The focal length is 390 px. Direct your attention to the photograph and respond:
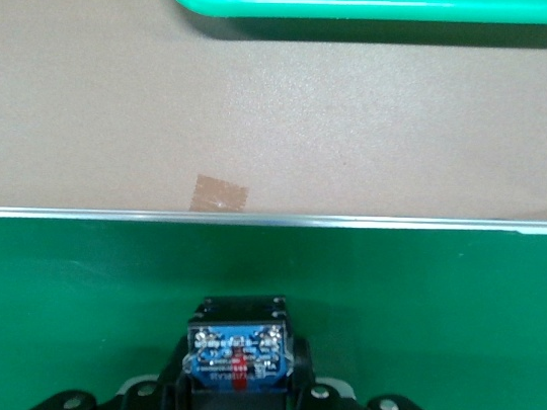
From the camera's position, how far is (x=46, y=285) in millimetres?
154

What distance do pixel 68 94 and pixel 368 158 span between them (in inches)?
6.64

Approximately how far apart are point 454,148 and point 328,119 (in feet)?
0.23

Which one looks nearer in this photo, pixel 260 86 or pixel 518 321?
pixel 518 321

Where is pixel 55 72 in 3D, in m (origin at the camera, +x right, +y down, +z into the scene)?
(-0.120, -0.073, 0.217)

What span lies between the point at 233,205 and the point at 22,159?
123mm

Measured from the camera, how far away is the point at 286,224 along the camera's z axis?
149 millimetres

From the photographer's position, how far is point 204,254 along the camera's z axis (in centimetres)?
15.1

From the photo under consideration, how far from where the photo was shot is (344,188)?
0.21 metres

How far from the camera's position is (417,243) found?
14.7cm

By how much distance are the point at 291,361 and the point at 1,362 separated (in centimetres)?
12.3

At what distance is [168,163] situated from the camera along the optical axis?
0.717 ft

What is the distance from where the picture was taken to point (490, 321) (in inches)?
5.84

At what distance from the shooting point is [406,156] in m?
0.21

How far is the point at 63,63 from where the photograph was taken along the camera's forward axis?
21.6 cm

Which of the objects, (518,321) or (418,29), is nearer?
(518,321)

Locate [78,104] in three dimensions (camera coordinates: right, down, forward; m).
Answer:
(-0.108, -0.056, 0.218)

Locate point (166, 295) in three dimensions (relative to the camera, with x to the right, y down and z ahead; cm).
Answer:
(-4.2, 3.5, 15.3)

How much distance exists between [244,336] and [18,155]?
181mm

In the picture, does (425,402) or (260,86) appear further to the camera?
(260,86)

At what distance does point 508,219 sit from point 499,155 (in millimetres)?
35
